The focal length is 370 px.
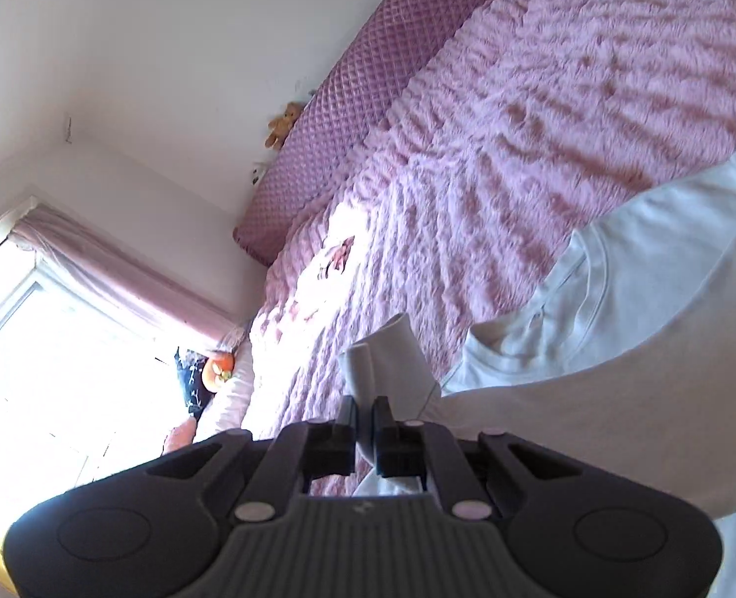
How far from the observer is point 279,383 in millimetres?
1222

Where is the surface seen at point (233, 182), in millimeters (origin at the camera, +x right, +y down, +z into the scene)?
(-905, -799, 2308)

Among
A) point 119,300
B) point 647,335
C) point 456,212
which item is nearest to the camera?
point 647,335

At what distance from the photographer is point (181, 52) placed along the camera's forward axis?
5.678 feet

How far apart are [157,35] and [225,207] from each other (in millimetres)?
1381

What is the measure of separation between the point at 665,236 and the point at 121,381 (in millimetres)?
2615

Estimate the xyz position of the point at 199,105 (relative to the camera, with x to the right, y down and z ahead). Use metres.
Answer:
(-1.079, -1.265, 1.979)

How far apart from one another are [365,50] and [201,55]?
1.077 m

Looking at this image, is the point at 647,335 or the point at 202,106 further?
the point at 202,106

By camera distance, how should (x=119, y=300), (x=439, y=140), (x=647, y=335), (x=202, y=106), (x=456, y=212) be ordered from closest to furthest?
(x=647, y=335) < (x=456, y=212) < (x=439, y=140) < (x=119, y=300) < (x=202, y=106)

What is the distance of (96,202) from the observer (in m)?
1.746

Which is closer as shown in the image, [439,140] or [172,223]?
[439,140]

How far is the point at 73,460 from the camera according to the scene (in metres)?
1.514

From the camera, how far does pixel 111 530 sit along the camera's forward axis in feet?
0.134

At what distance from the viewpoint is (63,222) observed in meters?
1.495

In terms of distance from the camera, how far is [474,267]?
53.0cm

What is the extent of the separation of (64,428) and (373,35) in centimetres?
279.2

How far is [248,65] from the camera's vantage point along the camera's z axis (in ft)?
5.998

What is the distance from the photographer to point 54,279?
1898 mm

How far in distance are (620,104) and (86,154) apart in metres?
2.916

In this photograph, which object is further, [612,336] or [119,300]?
[119,300]

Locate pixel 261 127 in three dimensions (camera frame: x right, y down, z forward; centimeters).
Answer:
(-66.4, -108.5, 208.3)

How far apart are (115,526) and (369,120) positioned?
193.4 centimetres
